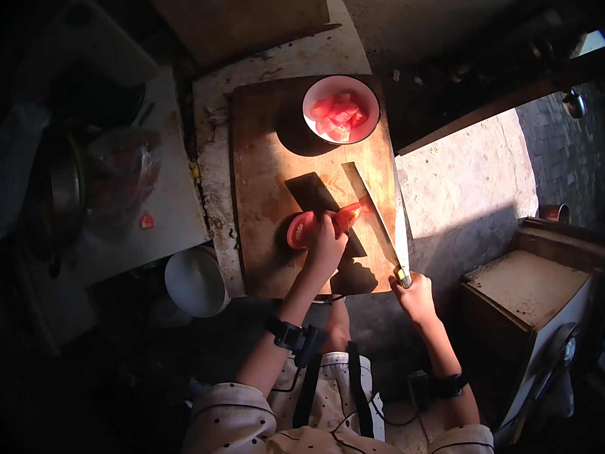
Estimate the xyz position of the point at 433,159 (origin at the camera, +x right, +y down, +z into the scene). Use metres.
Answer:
(0.776, -0.408, 1.187)

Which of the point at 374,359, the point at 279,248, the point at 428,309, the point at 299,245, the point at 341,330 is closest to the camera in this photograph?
the point at 428,309

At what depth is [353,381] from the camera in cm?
50.3

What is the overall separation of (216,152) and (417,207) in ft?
3.78

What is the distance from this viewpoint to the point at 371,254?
1.587 feet

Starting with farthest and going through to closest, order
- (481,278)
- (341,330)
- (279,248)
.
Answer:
1. (481,278)
2. (341,330)
3. (279,248)

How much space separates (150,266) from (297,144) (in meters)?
1.52

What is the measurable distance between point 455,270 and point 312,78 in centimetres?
146.2

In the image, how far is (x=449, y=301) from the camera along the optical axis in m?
1.29

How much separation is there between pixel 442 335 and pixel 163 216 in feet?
1.99

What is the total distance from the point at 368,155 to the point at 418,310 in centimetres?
31.4

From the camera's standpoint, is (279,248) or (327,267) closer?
(327,267)

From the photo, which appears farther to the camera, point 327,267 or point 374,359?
point 374,359

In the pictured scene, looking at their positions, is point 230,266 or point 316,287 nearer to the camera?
point 316,287

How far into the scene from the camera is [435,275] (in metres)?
1.30

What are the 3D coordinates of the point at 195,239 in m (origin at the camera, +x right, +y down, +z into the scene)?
(-0.230, 0.025, 0.462)

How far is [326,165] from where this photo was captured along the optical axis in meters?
0.46

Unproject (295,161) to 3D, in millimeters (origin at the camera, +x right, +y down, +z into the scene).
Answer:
(-14, -133, 457)

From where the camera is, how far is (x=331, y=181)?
46.2 centimetres

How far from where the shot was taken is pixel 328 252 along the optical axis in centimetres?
37.8

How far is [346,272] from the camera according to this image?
0.49 metres

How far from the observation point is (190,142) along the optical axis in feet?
1.62

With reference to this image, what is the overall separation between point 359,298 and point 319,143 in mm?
1149
